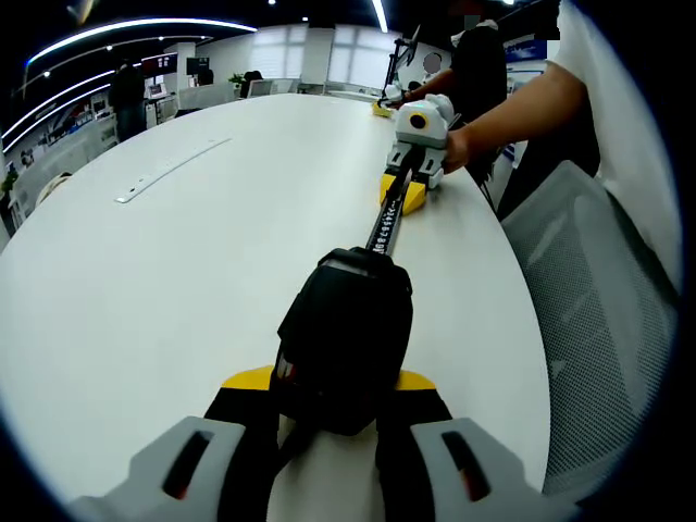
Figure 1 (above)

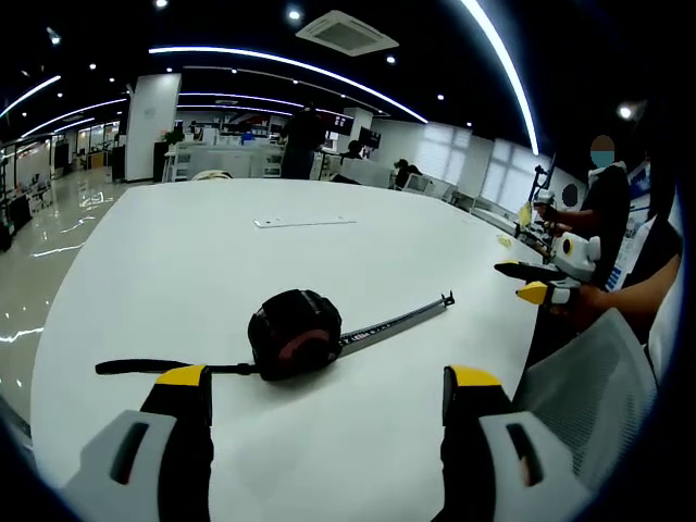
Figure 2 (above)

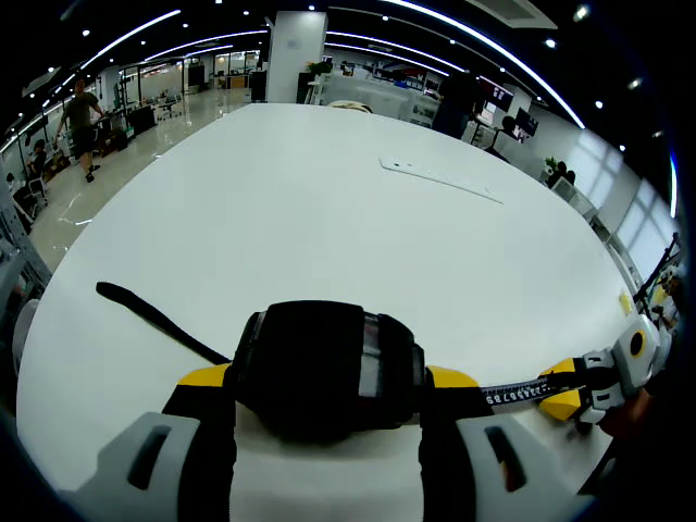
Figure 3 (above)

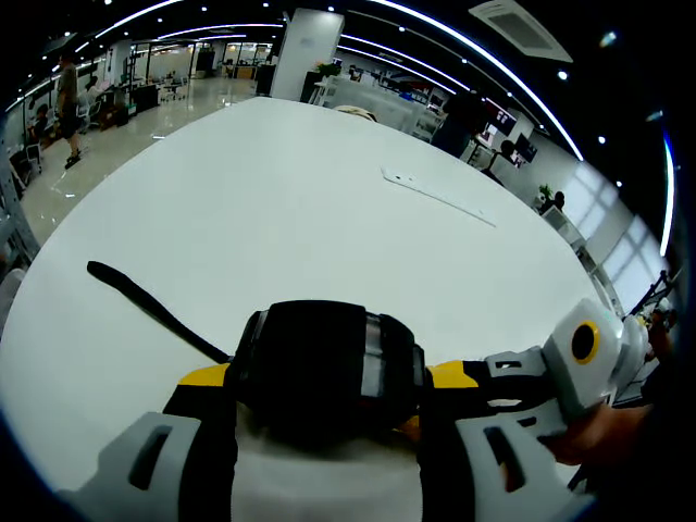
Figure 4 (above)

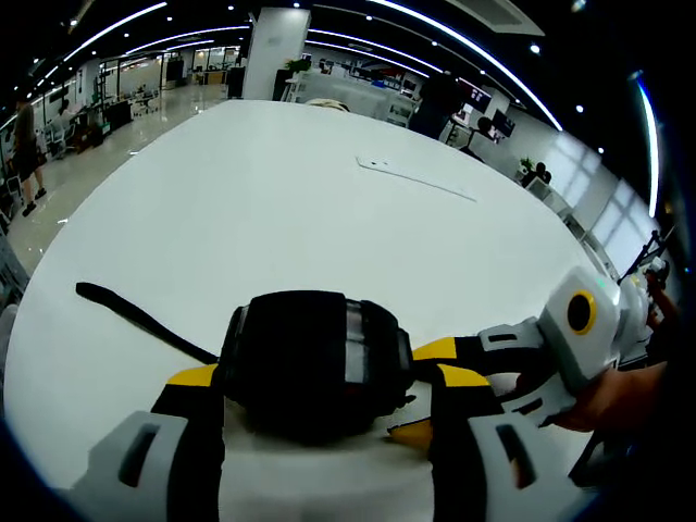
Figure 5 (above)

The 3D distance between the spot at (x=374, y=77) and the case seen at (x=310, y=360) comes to 602.3 cm.
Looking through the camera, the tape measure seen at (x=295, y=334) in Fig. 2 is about 17.4 cm away.
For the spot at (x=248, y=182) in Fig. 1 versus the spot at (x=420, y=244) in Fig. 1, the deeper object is the spot at (x=248, y=182) in Fig. 1.
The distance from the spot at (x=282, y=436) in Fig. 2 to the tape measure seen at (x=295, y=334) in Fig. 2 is 9.5 cm.
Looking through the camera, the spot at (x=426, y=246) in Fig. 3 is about 24.4 cm away.
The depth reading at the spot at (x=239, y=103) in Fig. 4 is 57.5 cm.
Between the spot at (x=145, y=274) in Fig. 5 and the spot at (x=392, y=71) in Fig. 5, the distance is 625.9 cm.
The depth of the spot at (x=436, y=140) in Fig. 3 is 65.9 cm.
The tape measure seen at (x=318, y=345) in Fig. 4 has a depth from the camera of 7.0 cm.
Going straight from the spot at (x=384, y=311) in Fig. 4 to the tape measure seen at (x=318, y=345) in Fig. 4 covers 13.2 cm.
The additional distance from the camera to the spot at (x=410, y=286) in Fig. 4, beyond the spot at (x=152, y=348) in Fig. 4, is 11.2 cm.
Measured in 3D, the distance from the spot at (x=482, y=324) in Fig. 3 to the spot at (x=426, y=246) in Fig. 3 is 10.6 cm.
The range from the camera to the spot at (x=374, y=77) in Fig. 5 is 402.6 cm.
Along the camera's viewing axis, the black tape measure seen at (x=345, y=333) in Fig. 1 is 6.9 cm out.
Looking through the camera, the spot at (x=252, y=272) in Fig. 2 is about 35.1 cm away.
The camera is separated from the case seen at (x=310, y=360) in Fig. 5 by 6.4 cm.
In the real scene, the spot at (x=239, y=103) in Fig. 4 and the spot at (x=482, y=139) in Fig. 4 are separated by 359.3 cm, point to point.
